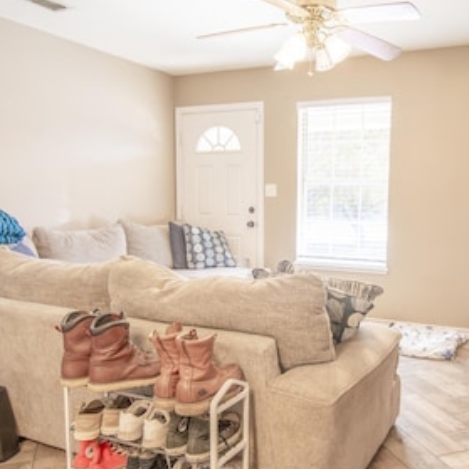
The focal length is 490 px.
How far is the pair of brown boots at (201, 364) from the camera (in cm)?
153.5
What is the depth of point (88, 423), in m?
1.709
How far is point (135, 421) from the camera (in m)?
1.651
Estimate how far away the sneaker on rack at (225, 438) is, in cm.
157.8
